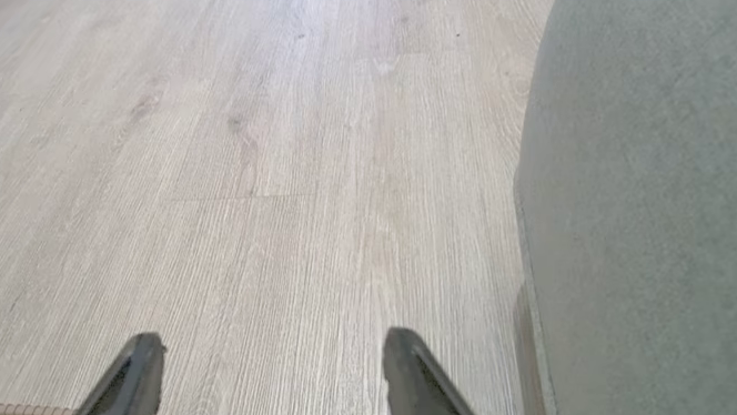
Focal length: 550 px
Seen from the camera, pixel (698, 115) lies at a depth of 18.8 cm.
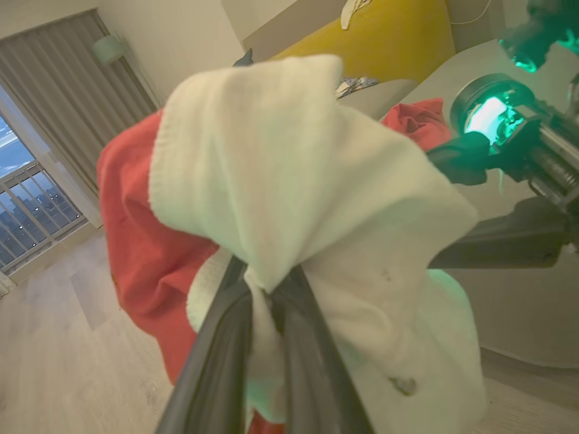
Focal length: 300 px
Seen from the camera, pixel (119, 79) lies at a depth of 326.6 cm.
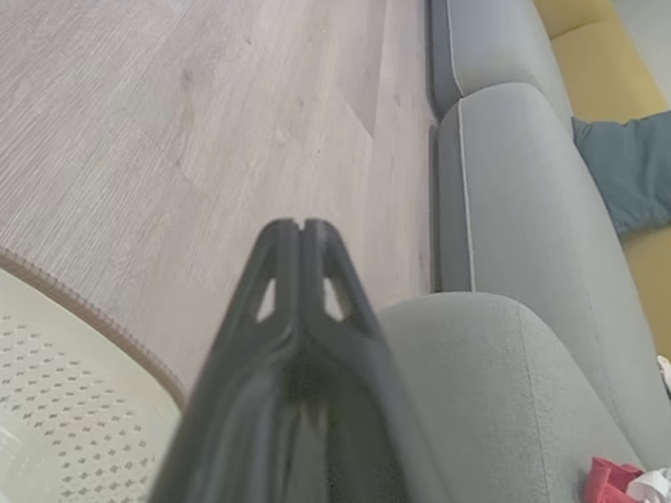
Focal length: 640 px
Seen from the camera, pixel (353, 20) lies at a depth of 166.2 cm.
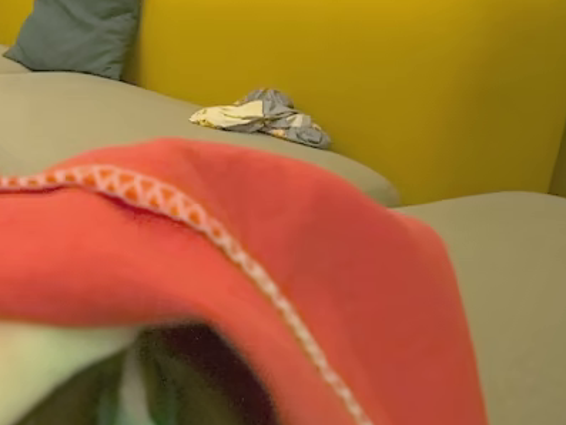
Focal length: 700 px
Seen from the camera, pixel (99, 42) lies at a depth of 172.7 cm.
